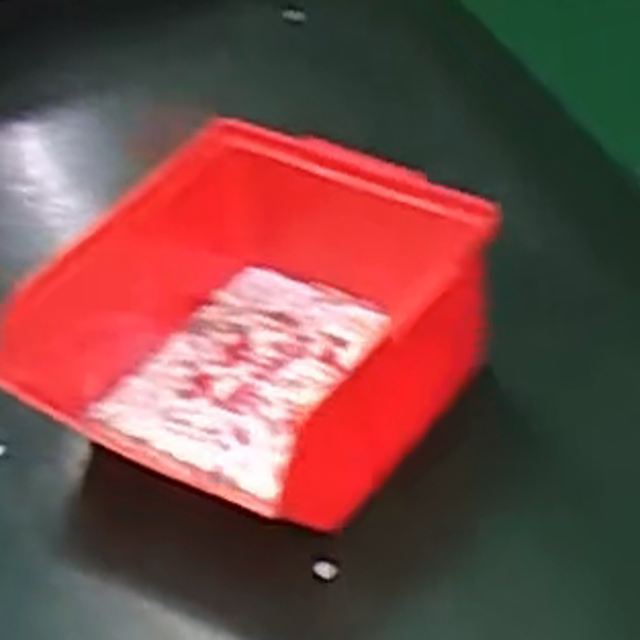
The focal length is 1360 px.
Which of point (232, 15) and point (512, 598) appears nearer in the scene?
point (512, 598)

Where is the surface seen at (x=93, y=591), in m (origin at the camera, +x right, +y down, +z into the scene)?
(-0.075, 0.090, 0.447)

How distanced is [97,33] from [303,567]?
14.92 inches

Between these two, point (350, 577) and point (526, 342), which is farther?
point (526, 342)

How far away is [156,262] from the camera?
1.691ft

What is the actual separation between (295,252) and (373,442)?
12.1 cm

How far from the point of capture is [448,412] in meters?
0.463

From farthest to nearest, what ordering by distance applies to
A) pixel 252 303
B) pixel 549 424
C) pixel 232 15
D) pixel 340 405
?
1. pixel 232 15
2. pixel 252 303
3. pixel 549 424
4. pixel 340 405

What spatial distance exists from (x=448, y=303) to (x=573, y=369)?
6.9 centimetres

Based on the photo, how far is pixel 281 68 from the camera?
2.330 feet

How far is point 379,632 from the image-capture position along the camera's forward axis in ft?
1.355

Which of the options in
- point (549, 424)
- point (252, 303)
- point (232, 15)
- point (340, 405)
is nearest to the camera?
point (340, 405)

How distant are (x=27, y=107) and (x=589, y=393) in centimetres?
38.8

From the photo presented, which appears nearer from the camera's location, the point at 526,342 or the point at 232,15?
the point at 526,342

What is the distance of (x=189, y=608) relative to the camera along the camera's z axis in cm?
43.4

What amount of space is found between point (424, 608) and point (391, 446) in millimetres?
56

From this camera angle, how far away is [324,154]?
0.499 m

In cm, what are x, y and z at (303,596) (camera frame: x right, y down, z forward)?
(-0.5, 8.8, 42.8)

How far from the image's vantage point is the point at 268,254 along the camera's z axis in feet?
1.756

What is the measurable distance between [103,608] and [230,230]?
162 millimetres

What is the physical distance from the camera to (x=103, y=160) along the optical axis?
74.2 centimetres

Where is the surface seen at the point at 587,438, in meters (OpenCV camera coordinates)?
(0.090, 0.040, 0.452)

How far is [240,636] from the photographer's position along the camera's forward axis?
0.422 metres
